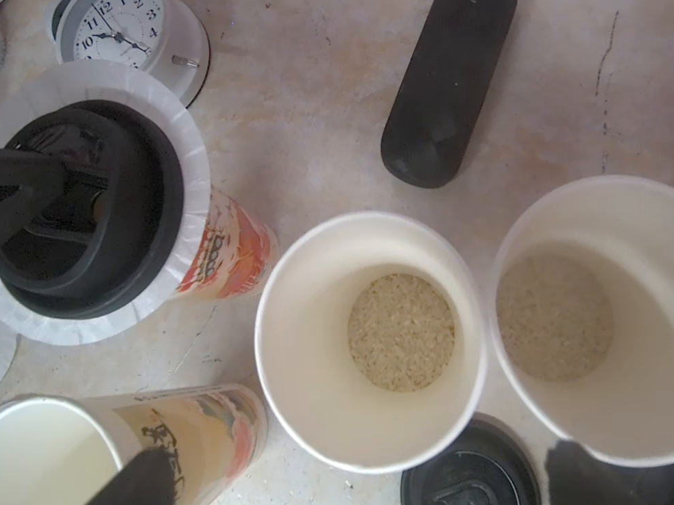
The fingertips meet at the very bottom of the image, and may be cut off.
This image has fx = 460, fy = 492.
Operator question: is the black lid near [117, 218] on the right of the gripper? No.
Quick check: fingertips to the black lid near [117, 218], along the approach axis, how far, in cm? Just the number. 9.9
